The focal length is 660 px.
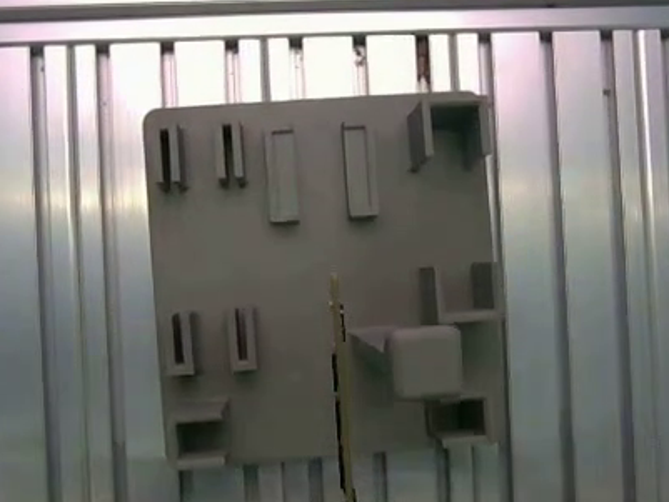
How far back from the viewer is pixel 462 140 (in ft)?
1.350

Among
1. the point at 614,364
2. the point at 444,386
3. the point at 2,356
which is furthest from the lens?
the point at 614,364

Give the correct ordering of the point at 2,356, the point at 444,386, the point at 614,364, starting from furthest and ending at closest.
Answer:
the point at 614,364
the point at 2,356
the point at 444,386

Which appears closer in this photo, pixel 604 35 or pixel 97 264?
pixel 97 264

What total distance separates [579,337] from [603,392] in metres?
0.038

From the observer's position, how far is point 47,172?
402mm

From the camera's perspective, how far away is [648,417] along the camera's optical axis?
0.417 metres

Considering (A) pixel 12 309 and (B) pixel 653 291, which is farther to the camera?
(B) pixel 653 291

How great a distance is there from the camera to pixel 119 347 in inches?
15.66

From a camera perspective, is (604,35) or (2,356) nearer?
(2,356)

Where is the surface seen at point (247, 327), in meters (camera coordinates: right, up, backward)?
(-0.050, -0.044, -0.375)

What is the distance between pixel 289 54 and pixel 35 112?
0.161 meters

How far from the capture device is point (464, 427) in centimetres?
37.8

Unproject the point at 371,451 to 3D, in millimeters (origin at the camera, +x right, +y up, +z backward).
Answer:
(22, -122, -399)

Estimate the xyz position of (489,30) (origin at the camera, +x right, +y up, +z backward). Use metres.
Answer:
(0.098, 0.139, -0.428)

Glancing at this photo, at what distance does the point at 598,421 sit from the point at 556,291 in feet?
0.283

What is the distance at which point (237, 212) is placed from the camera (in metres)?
0.399

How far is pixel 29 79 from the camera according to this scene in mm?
403

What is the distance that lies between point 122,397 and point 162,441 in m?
0.036

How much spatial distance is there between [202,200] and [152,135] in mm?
47

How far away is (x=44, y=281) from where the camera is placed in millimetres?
397

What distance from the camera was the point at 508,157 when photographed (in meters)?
0.422

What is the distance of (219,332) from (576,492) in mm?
245
